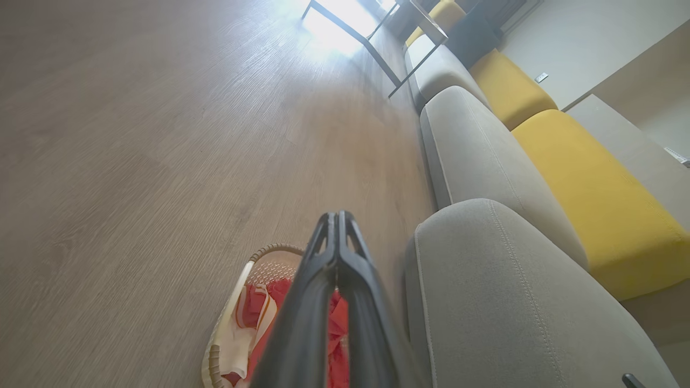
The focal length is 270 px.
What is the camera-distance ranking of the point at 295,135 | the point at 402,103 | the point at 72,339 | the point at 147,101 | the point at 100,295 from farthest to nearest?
the point at 402,103, the point at 295,135, the point at 147,101, the point at 100,295, the point at 72,339

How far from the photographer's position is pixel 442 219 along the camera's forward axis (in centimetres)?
70.1

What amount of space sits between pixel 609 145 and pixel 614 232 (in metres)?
0.840

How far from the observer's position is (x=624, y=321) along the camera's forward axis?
564mm

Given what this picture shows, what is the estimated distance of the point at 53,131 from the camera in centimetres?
45.6

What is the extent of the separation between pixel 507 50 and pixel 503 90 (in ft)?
4.212

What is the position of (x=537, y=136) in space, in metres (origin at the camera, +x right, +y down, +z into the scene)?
(1.200, -0.295, 1.596)

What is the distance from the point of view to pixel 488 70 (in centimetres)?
238.5

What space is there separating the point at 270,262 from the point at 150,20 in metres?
0.863

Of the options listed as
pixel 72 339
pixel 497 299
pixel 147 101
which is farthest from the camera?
pixel 147 101

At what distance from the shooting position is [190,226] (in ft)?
1.655

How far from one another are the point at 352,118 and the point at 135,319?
3.391 feet

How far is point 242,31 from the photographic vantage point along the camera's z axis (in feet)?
3.526

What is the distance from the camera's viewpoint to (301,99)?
103.5 cm

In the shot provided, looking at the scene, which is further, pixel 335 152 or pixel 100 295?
pixel 335 152

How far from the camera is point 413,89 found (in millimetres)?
2030

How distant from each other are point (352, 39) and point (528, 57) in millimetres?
1864

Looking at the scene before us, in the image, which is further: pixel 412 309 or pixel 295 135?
pixel 295 135

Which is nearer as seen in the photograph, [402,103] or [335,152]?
[335,152]

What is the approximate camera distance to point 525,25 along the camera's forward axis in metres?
2.913

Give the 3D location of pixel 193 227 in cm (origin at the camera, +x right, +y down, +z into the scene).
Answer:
(-28.9, 8.3, 50.7)

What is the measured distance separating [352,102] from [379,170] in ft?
1.416

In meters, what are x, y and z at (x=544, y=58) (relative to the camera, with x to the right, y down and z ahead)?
(1.856, -1.161, 2.356)
